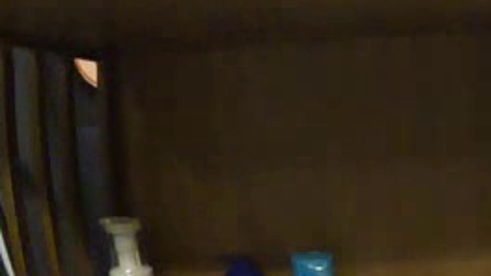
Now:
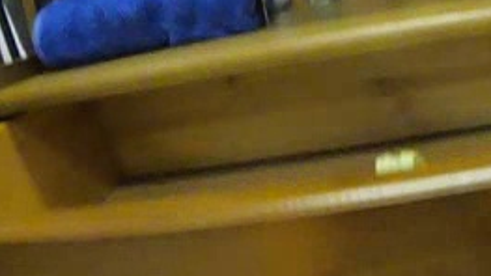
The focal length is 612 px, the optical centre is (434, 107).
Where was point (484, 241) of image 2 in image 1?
moved
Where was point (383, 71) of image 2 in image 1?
out of view
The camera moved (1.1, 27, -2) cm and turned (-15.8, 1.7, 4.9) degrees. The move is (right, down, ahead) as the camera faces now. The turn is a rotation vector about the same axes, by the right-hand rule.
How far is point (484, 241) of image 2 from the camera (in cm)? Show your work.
Match in image 1: it moved, so can't triangulate
Depth by eye ≈ 14.3 cm
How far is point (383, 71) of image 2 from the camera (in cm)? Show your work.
Match in image 1: out of view, so can't triangulate
Depth by eye ≈ 47.0 cm
